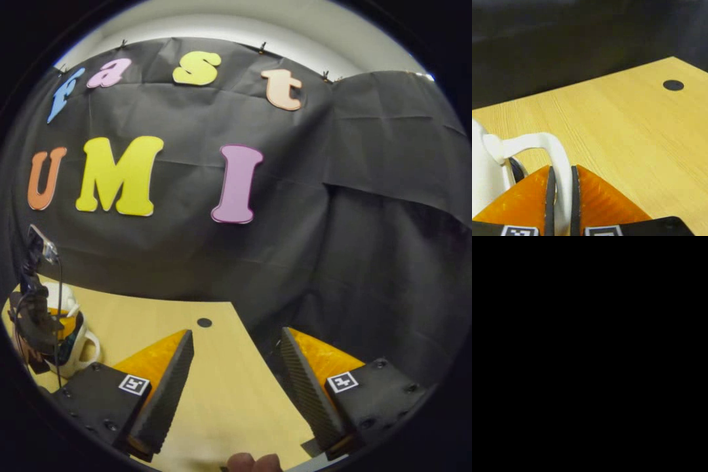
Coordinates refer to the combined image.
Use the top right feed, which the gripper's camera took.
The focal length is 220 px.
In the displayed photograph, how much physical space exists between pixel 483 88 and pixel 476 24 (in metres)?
0.160

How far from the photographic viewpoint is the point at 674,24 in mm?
537

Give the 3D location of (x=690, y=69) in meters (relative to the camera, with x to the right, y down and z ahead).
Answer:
(0.288, -0.143, 0.556)

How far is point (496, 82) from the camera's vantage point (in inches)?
16.97

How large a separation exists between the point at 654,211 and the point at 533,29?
42.2cm

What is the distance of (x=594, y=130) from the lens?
1.300 ft

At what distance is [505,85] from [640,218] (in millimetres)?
437

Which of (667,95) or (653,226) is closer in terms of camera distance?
(653,226)

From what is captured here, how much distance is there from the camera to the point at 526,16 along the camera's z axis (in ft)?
1.210

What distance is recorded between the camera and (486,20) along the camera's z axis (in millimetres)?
338

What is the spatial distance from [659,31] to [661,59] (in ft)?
0.330

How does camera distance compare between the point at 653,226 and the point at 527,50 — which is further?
the point at 527,50

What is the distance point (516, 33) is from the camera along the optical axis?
0.382m

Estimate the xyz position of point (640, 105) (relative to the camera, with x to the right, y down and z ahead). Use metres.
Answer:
(0.108, -0.027, 0.449)

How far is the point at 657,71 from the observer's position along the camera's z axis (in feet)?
1.836

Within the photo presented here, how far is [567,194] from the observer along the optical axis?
4.36 inches

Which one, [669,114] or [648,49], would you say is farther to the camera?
[648,49]
